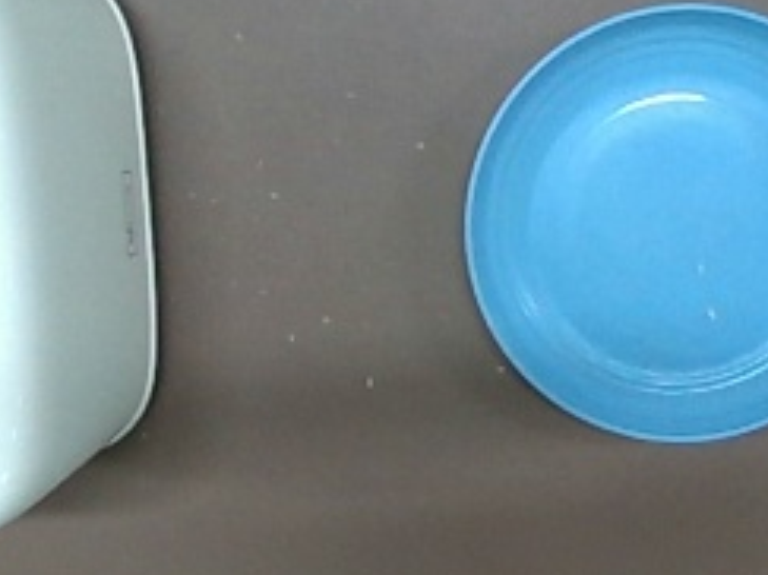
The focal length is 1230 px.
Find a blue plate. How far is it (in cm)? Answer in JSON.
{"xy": [687, 172], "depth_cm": 56.2}
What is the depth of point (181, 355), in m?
0.585
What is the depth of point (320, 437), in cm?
59.1
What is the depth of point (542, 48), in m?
0.563
